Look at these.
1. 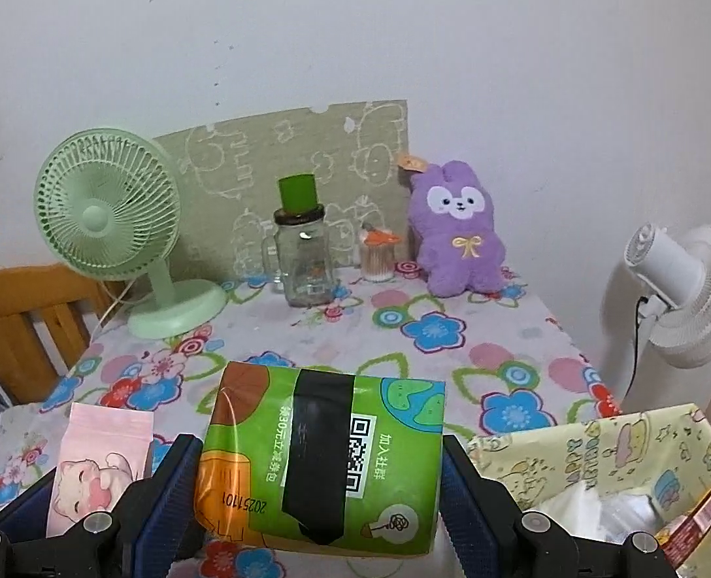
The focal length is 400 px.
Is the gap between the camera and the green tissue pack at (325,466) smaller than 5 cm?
No.

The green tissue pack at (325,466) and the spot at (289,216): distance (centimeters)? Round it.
About 47 cm, straight-line.

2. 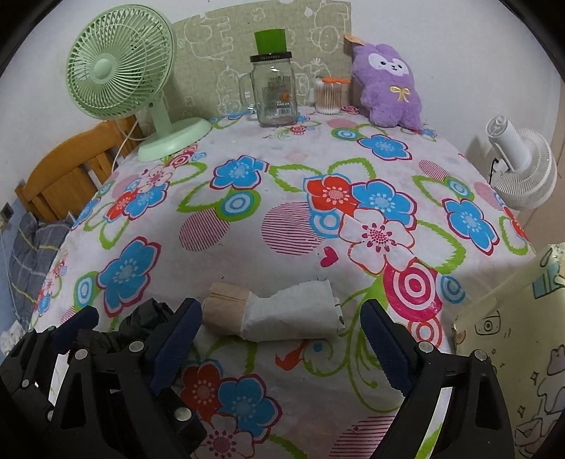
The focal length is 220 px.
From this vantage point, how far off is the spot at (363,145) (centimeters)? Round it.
I'd say 28 cm.

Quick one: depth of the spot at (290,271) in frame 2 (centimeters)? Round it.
16 cm.

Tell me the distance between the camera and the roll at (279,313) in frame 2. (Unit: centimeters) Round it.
Roughly 12 cm from the viewpoint.

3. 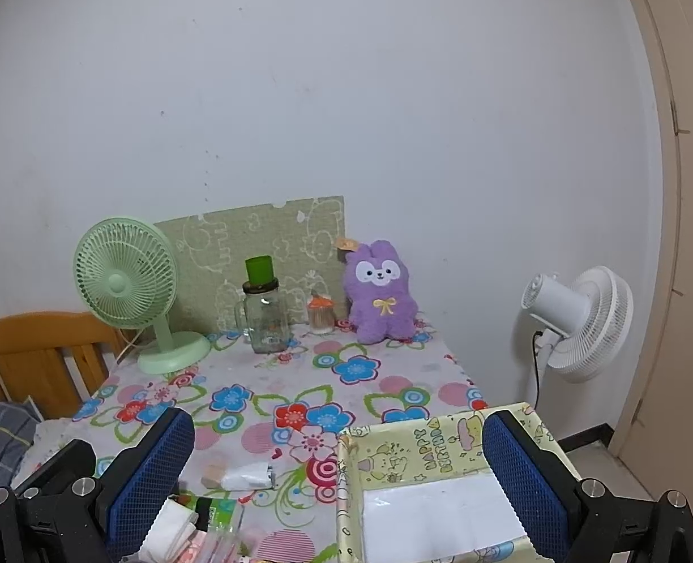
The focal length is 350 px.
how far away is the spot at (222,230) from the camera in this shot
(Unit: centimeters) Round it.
74 cm or so.

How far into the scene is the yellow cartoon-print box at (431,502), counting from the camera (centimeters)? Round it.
About 30 cm from the camera.

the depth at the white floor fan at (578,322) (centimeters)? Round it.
The depth is 67 cm.

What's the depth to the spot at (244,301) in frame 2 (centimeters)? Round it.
13 cm.

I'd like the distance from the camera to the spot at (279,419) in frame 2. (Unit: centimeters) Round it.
Its depth is about 10 cm.

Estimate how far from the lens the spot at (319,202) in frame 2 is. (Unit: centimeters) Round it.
Depth: 21 cm.

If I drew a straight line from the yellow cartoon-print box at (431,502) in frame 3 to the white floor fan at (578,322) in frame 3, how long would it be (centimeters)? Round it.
Approximately 59 cm.

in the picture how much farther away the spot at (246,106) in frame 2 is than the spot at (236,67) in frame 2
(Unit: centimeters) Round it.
The gap is 8 cm.

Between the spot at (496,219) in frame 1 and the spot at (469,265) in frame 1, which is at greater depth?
That would be the spot at (496,219) in frame 1.

